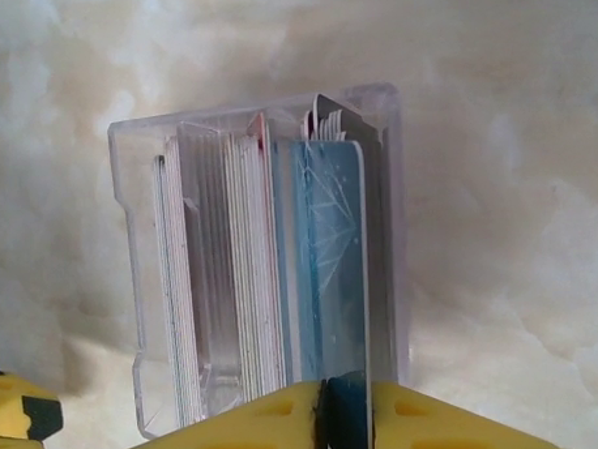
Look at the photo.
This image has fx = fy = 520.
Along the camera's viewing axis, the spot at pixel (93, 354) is 9.9 in out.
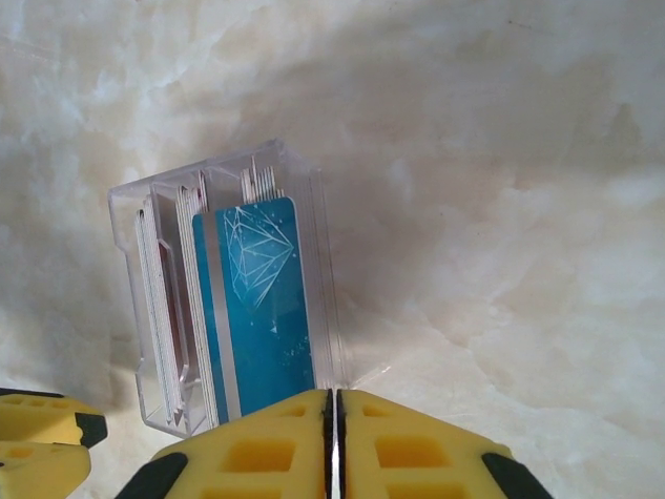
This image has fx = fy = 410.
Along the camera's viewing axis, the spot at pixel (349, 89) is 6.7 in out.
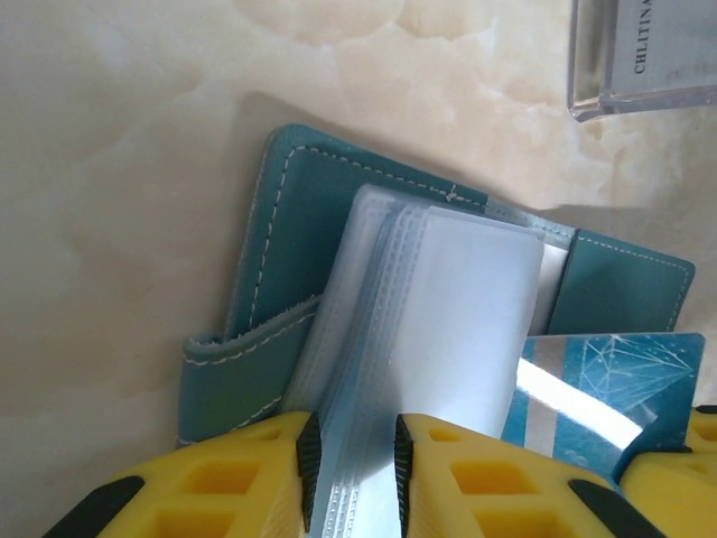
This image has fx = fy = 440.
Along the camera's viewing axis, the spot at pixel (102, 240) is 2.7 in out.
